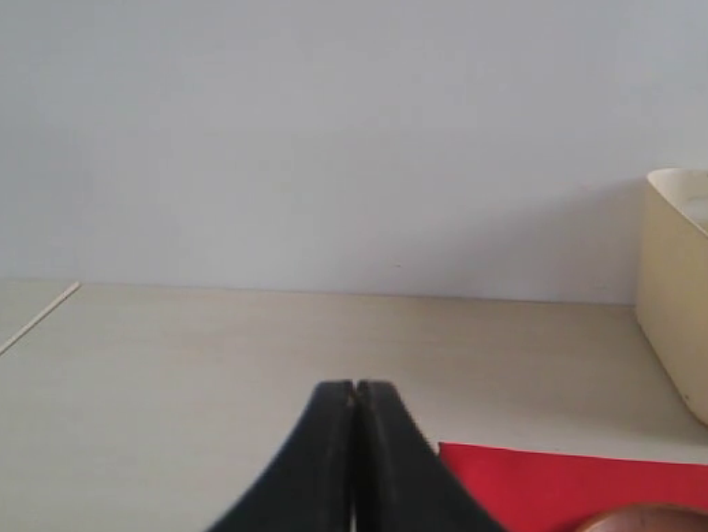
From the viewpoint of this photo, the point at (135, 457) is 0.466 meters away.
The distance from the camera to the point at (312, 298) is 0.703 meters.
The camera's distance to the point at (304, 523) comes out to 0.074 meters.
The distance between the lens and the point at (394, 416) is 0.101 meters.
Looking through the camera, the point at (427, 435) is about 0.485 meters away.
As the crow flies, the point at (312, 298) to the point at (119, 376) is 0.214 meters.
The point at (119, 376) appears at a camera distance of 0.561 meters.
